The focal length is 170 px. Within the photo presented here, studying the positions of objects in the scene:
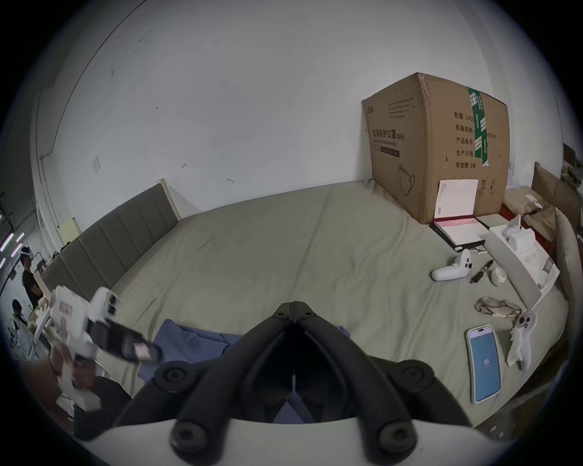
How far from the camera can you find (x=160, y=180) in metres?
1.083

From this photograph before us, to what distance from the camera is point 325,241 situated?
532 millimetres

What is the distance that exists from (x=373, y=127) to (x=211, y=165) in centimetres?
104.3

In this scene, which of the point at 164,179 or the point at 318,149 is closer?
the point at 318,149

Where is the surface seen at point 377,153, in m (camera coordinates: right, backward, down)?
(0.475, -0.810, -0.437)

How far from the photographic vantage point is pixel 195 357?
0.877 ft

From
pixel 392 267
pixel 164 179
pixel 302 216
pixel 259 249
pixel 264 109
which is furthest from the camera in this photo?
pixel 164 179

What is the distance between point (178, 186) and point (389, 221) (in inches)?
55.48

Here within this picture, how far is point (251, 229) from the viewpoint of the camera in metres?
0.729

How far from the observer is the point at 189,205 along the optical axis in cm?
122.5

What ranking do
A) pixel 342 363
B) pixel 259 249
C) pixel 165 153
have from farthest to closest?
pixel 165 153
pixel 259 249
pixel 342 363

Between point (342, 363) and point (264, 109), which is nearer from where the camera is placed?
point (342, 363)

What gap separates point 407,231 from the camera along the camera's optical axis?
0.473 m

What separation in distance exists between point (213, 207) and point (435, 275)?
1.336 metres

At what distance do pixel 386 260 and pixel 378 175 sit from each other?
673 millimetres

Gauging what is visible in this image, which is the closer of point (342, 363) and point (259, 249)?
point (342, 363)

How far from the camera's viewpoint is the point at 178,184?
3.720 feet

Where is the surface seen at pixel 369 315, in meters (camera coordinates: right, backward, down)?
(0.153, -0.292, 0.161)

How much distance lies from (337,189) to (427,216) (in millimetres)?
534

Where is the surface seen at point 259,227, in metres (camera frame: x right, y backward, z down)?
(-0.135, -0.729, -0.025)

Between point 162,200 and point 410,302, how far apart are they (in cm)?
153.4

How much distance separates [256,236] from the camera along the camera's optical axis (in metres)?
0.664

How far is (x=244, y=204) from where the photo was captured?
1.086 metres
